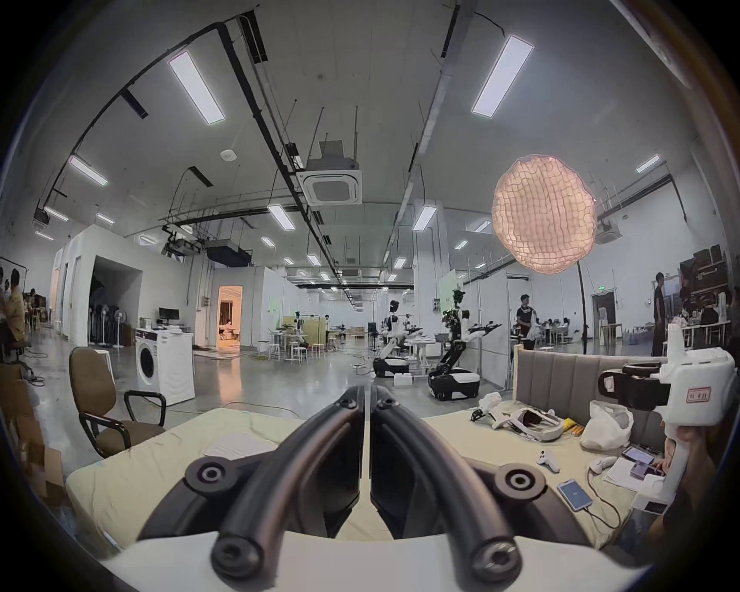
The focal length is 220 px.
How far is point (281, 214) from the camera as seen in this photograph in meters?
4.353

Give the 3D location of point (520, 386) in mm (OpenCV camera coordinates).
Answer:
(997, 598, 1152)

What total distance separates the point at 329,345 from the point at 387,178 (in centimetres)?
572.7

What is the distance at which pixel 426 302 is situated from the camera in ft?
21.178

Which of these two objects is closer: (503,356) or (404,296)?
(503,356)

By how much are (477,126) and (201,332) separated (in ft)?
32.269

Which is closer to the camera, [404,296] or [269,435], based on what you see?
[269,435]

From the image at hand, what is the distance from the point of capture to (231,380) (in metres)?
3.176

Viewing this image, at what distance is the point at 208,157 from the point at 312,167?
3907 millimetres

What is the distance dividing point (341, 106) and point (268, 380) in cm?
556.8

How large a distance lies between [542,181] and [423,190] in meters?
5.837

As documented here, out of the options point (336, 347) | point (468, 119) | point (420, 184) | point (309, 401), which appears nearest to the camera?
point (309, 401)

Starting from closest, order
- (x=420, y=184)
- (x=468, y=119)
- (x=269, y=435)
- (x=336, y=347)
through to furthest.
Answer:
1. (x=269, y=435)
2. (x=468, y=119)
3. (x=420, y=184)
4. (x=336, y=347)

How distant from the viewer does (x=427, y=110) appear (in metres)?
3.286

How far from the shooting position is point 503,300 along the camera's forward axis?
2.817 m

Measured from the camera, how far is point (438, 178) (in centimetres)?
561.8

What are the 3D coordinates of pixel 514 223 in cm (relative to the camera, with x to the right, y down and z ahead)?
(107.8, -55.2, 135.2)

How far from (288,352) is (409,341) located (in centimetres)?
388.2

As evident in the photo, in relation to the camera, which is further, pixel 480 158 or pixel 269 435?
pixel 480 158

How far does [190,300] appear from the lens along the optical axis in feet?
19.050

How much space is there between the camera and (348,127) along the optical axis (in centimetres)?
390.1

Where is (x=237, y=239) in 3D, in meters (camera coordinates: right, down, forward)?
(-4.671, -2.022, 6.638)

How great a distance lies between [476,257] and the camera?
913.2cm
